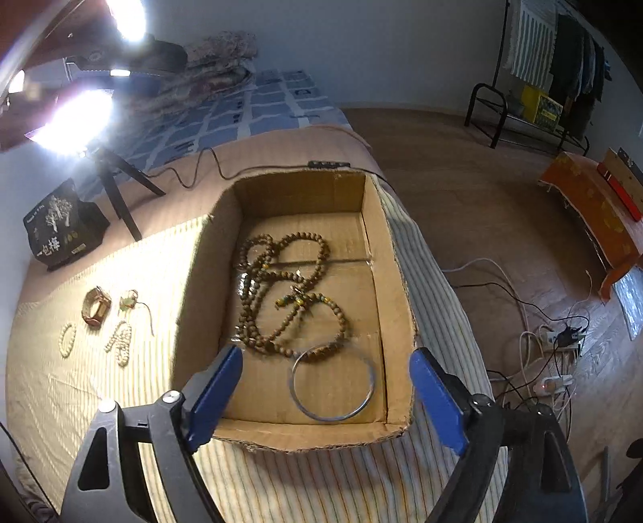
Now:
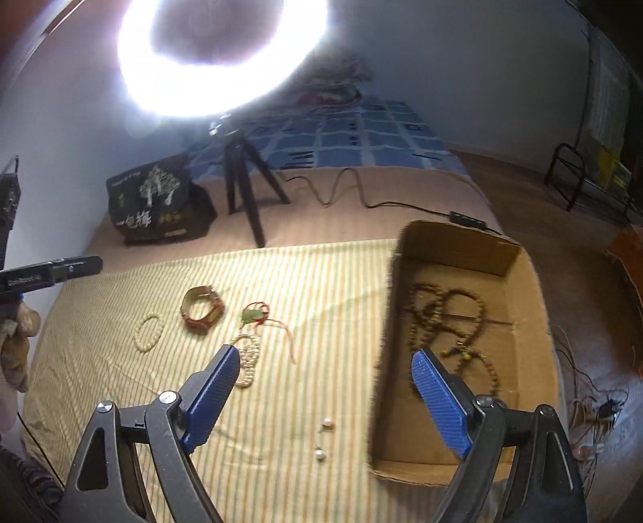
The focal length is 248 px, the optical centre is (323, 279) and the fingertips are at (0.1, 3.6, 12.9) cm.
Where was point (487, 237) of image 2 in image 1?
[321, 174]
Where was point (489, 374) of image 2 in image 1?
[337, 319]
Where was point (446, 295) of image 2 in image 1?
[280, 243]
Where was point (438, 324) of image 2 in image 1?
[270, 274]
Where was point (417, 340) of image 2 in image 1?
[250, 294]
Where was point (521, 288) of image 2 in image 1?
[371, 219]
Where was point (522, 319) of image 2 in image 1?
[376, 252]
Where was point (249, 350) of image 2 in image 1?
[124, 333]
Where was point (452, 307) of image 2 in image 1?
[289, 254]
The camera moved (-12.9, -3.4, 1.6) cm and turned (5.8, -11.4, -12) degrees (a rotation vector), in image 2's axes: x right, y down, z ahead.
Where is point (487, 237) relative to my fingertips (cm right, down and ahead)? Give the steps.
In image 1: (321, 174)
Lens distortion: too large to triangulate
Estimated depth ≈ 25.1 cm
Right of the camera ≈ 19.9 cm
Down from the camera ≈ -5.1 cm
Offset = (right, down, depth) − fingertips = (19.9, -5.1, 25.1) − (0.1, 3.6, 12.9) = (19.8, -8.7, 12.2) cm
Is that point where the fingertips would close? no
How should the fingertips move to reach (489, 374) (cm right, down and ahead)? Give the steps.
In image 1: (337, 319)
Lens distortion: too large to triangulate
Estimated depth ≈ 20.7 cm
Right of the camera ≈ 17.7 cm
Down from the camera ≈ 10.2 cm
Offset = (right, down, depth) − fingertips = (17.7, 10.2, 20.7) − (0.1, 3.6, 12.9) = (17.6, 6.6, 7.8) cm
Is that point where the fingertips would close? no
